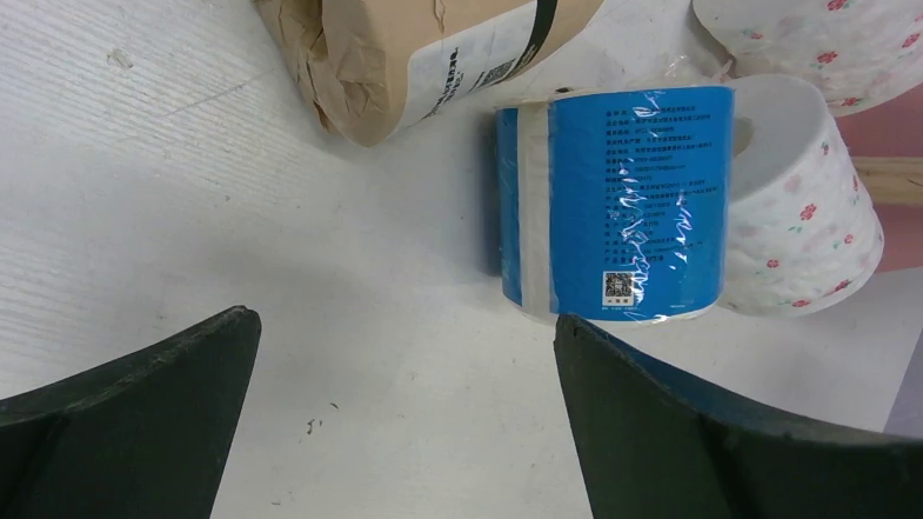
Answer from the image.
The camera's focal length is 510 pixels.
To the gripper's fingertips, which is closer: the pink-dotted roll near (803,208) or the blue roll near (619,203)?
the blue roll
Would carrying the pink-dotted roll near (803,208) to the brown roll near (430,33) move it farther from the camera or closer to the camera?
closer
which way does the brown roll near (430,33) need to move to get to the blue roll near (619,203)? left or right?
right
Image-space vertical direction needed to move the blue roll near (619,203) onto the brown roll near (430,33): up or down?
up
